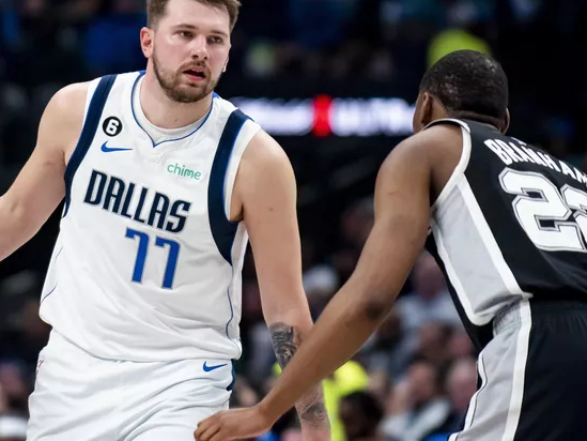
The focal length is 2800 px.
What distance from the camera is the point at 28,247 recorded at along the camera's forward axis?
2936 cm

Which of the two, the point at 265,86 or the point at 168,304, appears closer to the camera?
the point at 168,304

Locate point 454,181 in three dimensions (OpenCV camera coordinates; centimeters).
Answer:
(51, -12, 890)

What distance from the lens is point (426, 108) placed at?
9.72 meters

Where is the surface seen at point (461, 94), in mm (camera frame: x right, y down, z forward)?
(573, -429, 9570)

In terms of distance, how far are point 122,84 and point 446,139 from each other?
7.84 feet

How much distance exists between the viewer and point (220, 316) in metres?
10.5

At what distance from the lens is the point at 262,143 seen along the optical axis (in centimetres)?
1064

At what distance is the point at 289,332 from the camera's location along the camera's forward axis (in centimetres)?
1033

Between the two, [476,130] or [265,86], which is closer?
[476,130]

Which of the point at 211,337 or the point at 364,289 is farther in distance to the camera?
the point at 211,337

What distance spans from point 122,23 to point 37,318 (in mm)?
4810

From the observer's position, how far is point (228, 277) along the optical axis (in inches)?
417

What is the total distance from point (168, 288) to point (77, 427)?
0.63 meters

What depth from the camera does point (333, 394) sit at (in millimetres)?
21799

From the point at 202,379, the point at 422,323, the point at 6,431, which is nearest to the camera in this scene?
the point at 202,379

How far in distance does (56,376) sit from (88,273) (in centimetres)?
41

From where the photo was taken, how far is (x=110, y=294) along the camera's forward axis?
10.4m

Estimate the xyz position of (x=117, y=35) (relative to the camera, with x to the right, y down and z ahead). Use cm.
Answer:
(-185, -193, 2933)

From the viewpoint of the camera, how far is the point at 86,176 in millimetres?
10664

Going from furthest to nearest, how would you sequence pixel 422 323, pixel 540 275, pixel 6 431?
pixel 422 323, pixel 6 431, pixel 540 275

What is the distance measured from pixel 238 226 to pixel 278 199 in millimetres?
228

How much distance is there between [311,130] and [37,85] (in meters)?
2.73
